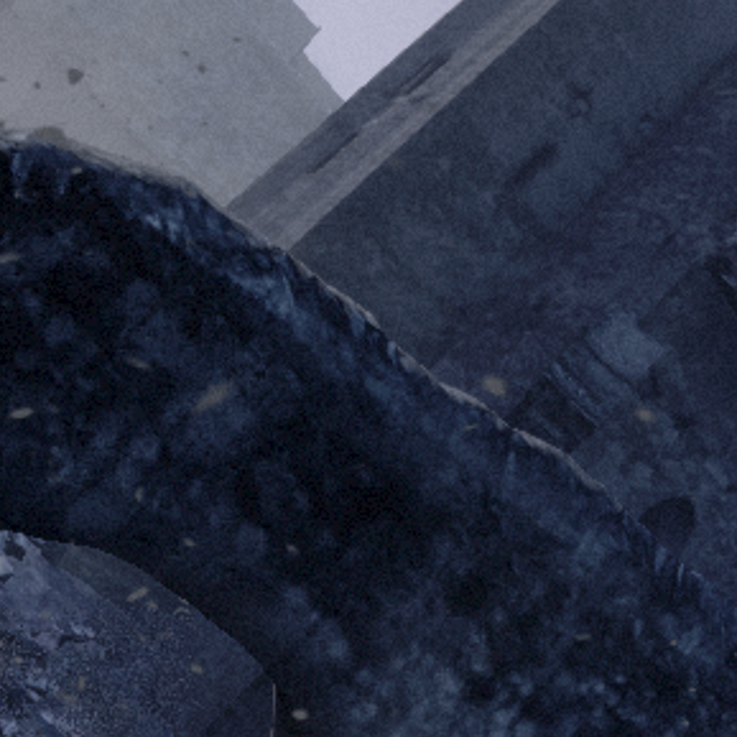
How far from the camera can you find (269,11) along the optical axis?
43604 millimetres

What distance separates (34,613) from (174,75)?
79.8ft

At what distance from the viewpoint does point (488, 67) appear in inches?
368

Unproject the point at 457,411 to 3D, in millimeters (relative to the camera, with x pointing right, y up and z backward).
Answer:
(414, -171, -3708)

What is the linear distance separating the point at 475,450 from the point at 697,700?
2.03 metres

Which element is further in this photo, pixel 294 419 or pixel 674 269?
pixel 674 269

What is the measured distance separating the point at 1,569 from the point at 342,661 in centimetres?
588

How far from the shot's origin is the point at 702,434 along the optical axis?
366 inches

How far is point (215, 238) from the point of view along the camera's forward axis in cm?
322

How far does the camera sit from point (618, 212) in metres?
9.98

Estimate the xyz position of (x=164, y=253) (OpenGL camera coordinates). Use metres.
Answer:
(-0.71, 0.43, -3.05)

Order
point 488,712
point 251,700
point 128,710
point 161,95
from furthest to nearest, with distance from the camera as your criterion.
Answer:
point 161,95
point 128,710
point 251,700
point 488,712

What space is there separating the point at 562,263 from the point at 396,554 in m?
7.15

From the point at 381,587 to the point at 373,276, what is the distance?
6520mm

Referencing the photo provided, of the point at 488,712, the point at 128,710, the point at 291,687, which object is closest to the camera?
the point at 291,687

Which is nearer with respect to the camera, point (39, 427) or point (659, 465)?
point (39, 427)

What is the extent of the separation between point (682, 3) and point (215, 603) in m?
9.79

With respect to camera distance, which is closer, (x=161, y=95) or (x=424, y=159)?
(x=424, y=159)

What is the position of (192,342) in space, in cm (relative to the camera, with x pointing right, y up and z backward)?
(-62, 12, -316)

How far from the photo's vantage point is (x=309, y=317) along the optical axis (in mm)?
3357

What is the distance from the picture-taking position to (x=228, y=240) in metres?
3.24

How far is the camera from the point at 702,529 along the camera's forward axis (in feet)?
32.2

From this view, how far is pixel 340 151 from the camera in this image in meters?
10.7
